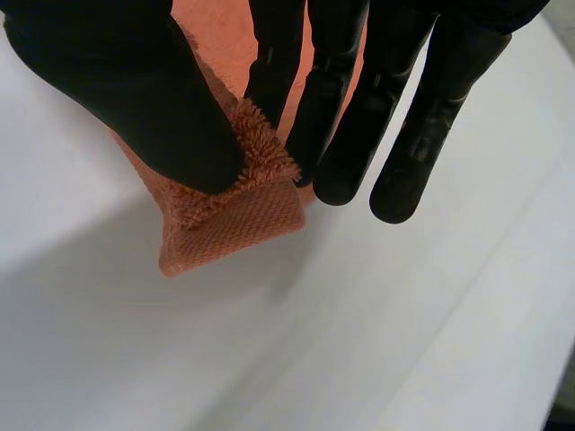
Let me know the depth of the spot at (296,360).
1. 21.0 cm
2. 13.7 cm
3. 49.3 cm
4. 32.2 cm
1
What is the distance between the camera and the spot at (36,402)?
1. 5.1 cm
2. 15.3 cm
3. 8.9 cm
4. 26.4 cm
2
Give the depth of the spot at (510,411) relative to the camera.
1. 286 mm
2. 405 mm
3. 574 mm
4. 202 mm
1
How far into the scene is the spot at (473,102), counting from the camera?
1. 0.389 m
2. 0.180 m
1
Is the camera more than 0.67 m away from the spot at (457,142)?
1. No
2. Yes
1
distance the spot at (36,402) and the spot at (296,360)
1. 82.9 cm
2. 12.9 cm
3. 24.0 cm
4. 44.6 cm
2
